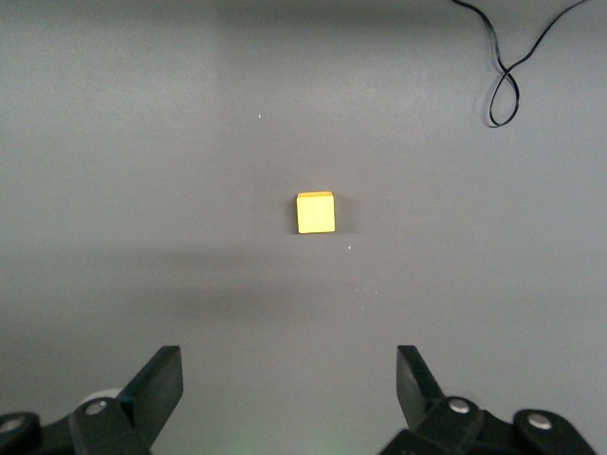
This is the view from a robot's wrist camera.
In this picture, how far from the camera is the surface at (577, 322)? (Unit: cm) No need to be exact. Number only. 59
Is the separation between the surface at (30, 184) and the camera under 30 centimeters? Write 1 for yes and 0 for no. 0
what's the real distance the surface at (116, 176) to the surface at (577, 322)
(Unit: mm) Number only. 759
